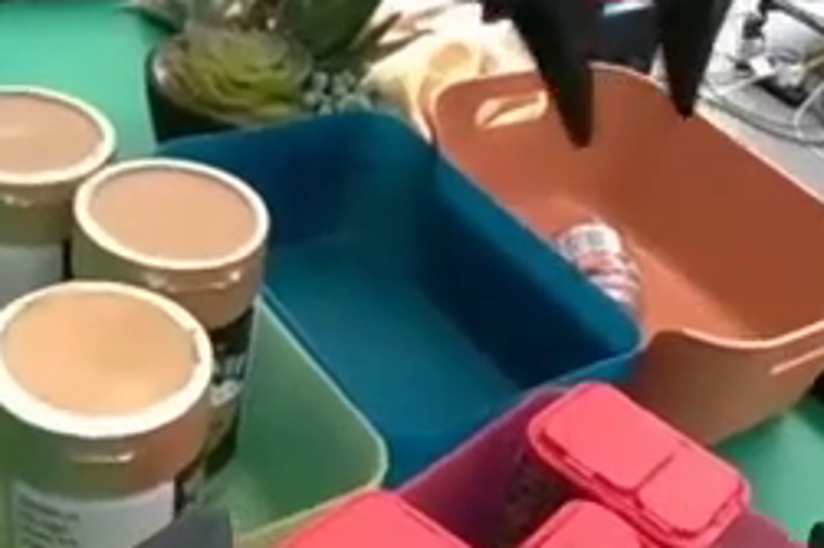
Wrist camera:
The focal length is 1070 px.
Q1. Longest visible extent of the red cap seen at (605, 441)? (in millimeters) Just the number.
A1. 65

